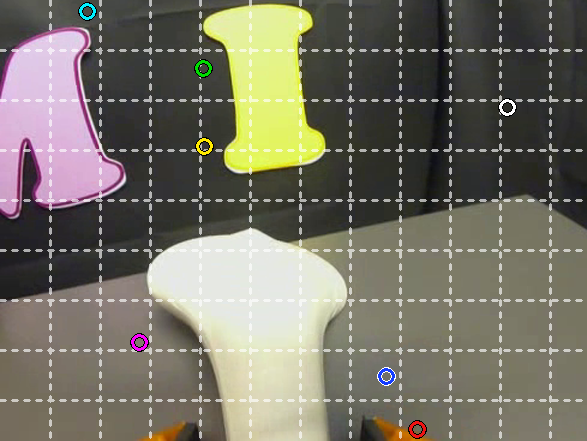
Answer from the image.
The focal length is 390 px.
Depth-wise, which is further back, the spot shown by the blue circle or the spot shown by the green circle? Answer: the spot shown by the green circle
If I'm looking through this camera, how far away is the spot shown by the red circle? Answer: 134 mm
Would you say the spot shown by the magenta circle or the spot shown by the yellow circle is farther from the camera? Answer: the spot shown by the yellow circle
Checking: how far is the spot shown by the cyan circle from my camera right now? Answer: 461 mm
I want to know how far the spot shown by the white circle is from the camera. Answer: 638 mm
